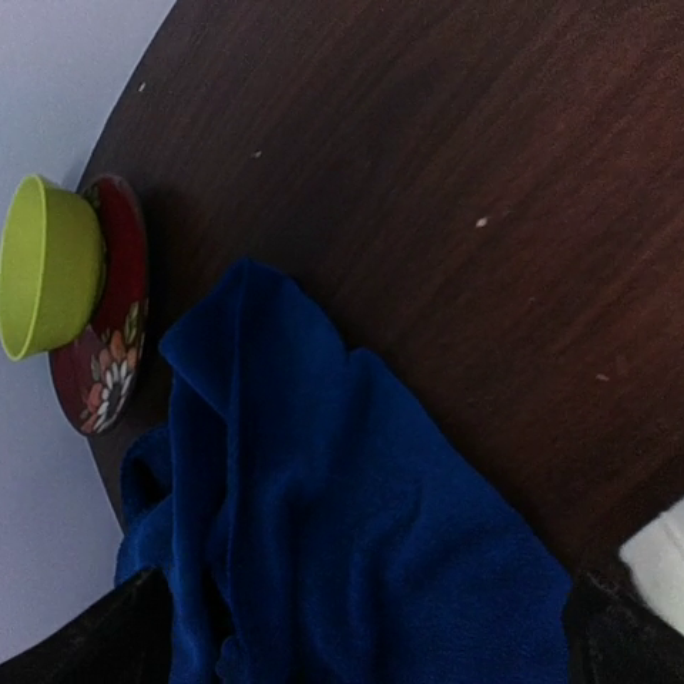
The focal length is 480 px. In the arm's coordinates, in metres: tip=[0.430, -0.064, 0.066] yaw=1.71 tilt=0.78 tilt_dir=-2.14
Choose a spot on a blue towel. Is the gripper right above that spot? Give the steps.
Blue towel: pixel (327, 540)
Spot straight below the gripper: (456, 550)
Error right in the picture ≈ -0.042 m
Error up in the picture ≈ -0.003 m
Picture right, in the arm's axes = (cos(yaw), sin(yaw)) = (cos(1.71), sin(1.71)) = (-0.139, 0.990)
Picture up, in the arm's axes = (-sin(yaw), cos(yaw)) = (-0.990, -0.139)
Move = error right × picture right + error up × picture up = -0.042 × (-0.139, 0.990) + (-0.003) × (-0.990, -0.139) = (0.009, -0.041) m
New position = tip + move = (0.430, -0.064) + (0.009, -0.041) = (0.439, -0.105) m
Distance to move = √(0.009² + (-0.041)²) = 0.042 m
Lined up (within 0.02 m)? 0.042 ≥ 0.02, so no
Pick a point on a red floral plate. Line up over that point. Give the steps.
Red floral plate: pixel (91, 369)
Spot straight below the gripper: (456, 550)
Error right in the picture ≈ -0.242 m
Error up in the picture ≈ 0.054 m
Picture right, in the arm's axes = (cos(yaw), sin(yaw)) = (cos(1.71), sin(1.71)) = (-0.139, 0.990)
Picture up, in the arm's axes = (-sin(yaw), cos(yaw)) = (-0.990, -0.139)
Move = error right × picture right + error up × picture up = -0.242 × (-0.139, 0.990) + 0.054 × (-0.990, -0.139) = (-0.020, -0.247) m
New position = tip + move = (0.430, -0.064) + (-0.020, -0.247) = (0.410, -0.311) m
Distance to move = √((-0.020)² + (-0.247)²) = 0.248 m
Lined up to begin with (within 0.02 m)? 0.248 ≥ 0.02, so no
